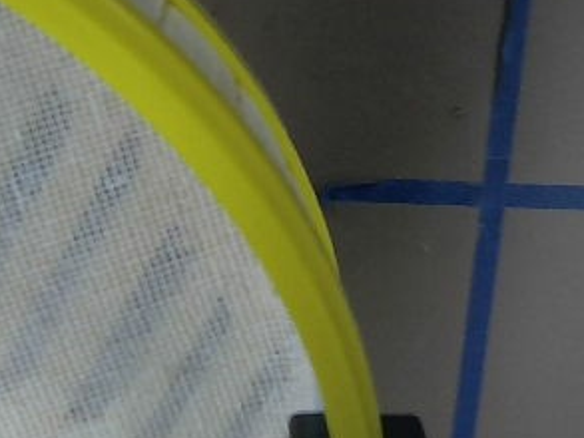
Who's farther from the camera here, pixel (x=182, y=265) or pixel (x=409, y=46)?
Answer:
pixel (x=409, y=46)
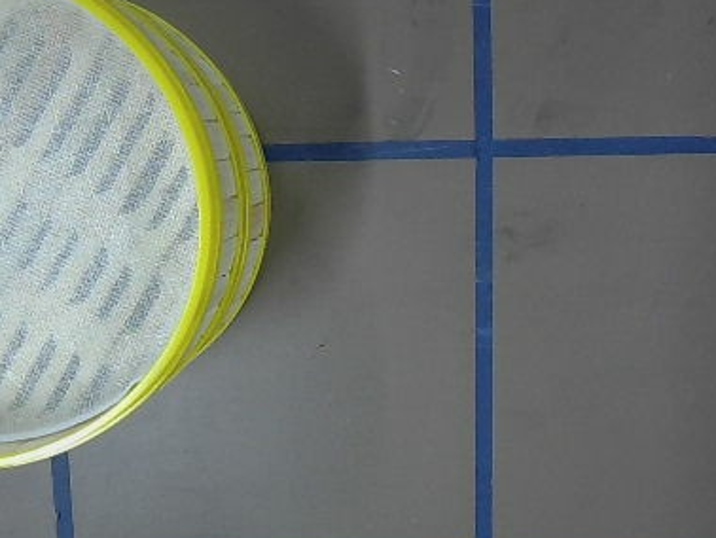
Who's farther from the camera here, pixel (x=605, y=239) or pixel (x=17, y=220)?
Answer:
pixel (x=605, y=239)
